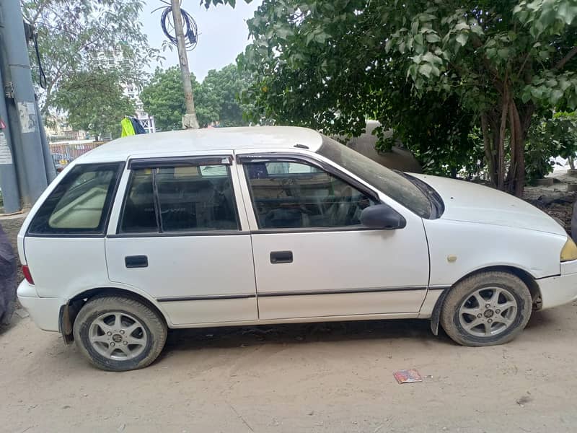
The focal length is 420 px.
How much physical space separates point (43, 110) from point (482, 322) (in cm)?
1150

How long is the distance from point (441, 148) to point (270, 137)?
4.95m

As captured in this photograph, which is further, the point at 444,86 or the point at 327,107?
the point at 327,107

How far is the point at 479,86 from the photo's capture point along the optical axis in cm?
506

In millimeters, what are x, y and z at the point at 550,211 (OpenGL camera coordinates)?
(3996, 71, -6402)

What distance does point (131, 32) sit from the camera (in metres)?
10.5

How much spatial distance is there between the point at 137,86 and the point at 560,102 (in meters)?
10.3

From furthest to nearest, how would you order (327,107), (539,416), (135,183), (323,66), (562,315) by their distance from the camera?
(327,107) → (323,66) → (562,315) → (135,183) → (539,416)

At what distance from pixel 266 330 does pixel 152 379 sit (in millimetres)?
1041

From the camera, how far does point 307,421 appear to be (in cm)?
262

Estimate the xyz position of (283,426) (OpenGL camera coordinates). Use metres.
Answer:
(-0.03, -1.30, -2.59)

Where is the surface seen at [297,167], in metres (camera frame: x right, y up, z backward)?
(0.07, 0.36, -3.11)

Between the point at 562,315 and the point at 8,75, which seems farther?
the point at 8,75

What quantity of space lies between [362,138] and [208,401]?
6646 mm

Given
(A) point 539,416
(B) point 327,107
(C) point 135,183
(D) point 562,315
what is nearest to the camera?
(A) point 539,416

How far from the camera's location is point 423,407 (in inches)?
105

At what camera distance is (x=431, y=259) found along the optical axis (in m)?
3.02

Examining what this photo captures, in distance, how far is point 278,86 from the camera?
6582mm

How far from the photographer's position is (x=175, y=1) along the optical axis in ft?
24.0

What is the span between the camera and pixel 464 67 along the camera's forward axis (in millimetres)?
4773

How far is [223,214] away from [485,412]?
214 centimetres

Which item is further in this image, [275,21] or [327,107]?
[327,107]

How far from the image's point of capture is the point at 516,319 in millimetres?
3164
